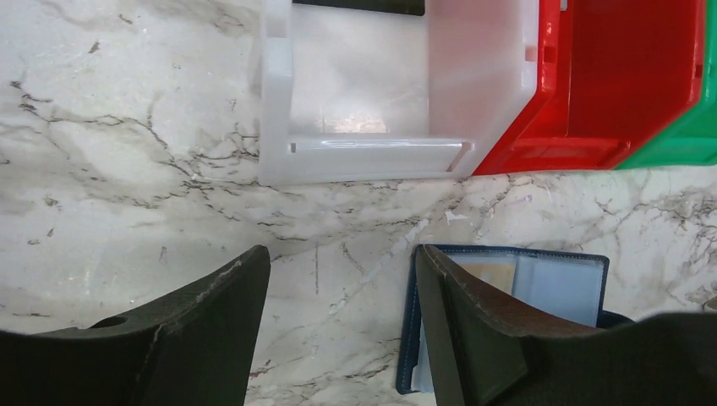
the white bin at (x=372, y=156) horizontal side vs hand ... right
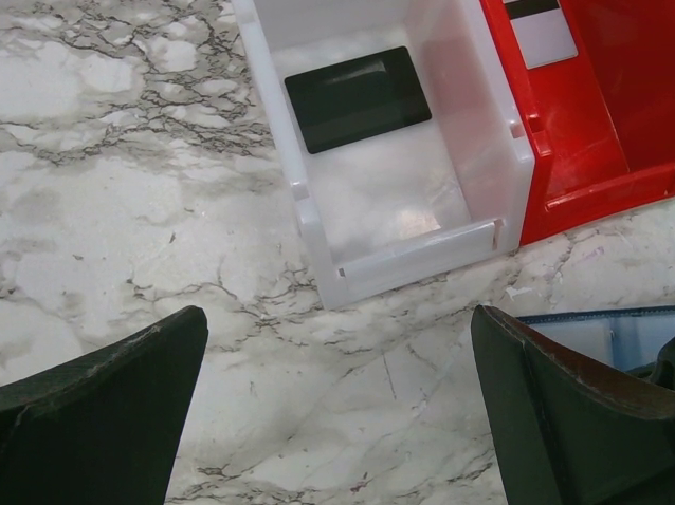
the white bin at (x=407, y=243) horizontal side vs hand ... right
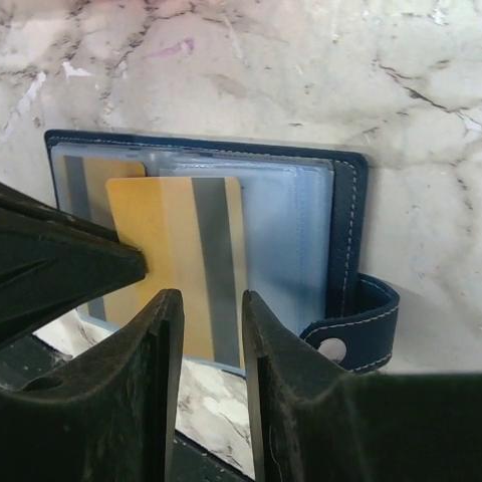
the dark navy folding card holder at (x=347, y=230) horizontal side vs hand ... right
